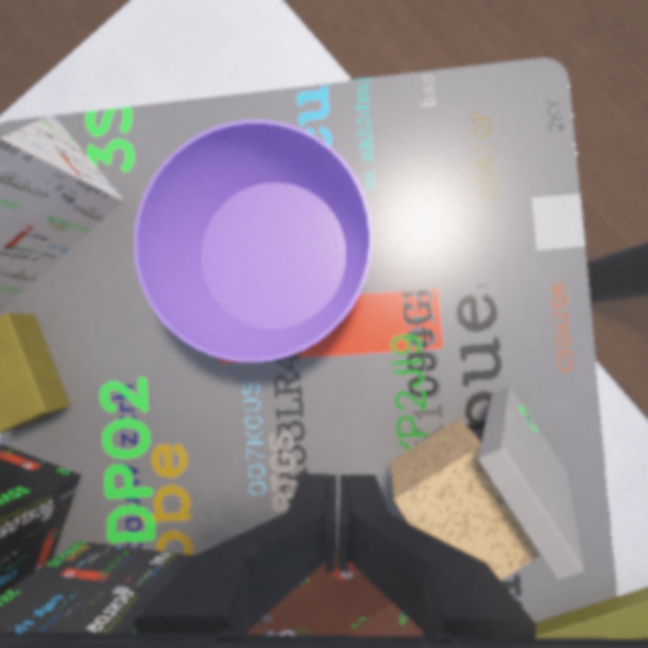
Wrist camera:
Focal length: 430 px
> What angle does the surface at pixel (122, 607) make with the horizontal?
90 deg
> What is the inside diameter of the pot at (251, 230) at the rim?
4.4 inches
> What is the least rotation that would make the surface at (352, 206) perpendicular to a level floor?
17 deg
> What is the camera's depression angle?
83 deg
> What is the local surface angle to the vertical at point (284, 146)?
16 deg
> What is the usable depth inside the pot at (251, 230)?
1.7 inches
